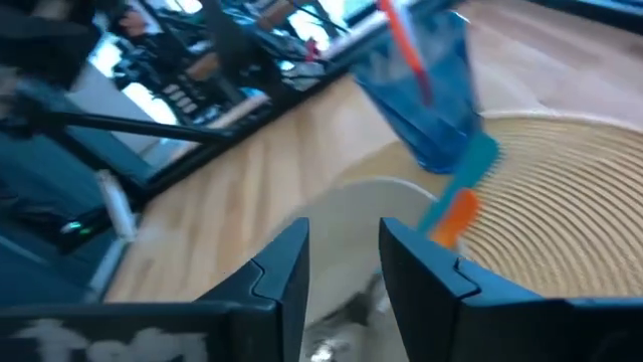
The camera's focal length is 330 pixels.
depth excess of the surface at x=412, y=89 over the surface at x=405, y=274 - 5.9 in.
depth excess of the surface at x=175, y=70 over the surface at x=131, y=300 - 47.7 in.
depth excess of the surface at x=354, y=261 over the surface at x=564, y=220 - 2.5 in.
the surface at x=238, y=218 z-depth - 17.6 in.
